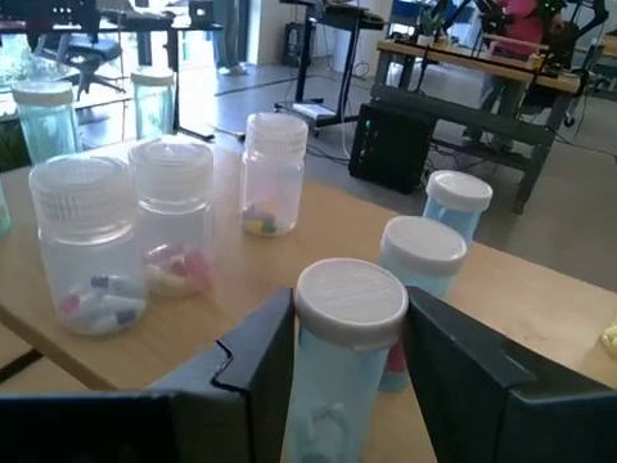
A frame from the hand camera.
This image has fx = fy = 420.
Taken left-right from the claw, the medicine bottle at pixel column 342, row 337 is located 0.4 centimeters left.
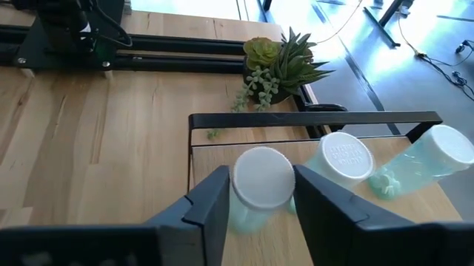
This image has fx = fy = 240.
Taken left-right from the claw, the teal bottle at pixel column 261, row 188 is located 0.3 centimeters left.
